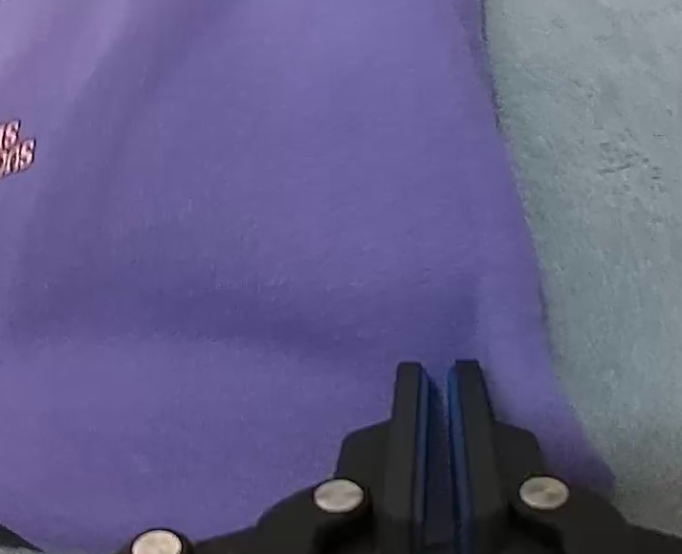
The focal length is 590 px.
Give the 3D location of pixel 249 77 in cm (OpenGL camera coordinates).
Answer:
(-2.7, 5.5, -15.6)

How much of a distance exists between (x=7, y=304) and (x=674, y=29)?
218 millimetres

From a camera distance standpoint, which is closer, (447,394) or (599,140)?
(447,394)

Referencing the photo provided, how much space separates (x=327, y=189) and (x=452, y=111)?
0.04 metres

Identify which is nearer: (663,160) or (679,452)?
(679,452)

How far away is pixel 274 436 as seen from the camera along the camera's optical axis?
0.391ft

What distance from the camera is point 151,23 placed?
0.17 meters

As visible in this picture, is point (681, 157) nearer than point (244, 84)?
Yes

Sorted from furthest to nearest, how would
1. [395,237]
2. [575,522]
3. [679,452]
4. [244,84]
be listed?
[244,84], [395,237], [679,452], [575,522]

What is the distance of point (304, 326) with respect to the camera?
126mm

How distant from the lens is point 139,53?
0.16 metres

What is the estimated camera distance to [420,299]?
0.12 metres

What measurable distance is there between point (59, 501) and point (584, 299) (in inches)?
5.16

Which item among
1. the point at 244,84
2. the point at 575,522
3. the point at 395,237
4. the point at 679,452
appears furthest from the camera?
the point at 244,84

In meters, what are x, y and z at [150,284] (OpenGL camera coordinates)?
(-0.046, -0.002, -0.136)

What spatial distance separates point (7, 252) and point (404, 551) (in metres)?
0.13

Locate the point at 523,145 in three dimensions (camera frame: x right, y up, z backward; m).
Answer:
(0.048, 0.034, -0.145)

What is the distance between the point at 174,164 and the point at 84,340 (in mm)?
51

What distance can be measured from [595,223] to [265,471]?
0.09m

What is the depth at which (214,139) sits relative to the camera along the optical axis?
14.9cm

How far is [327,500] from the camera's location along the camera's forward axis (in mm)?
79

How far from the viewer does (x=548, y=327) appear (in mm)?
120

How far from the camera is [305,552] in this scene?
68 mm
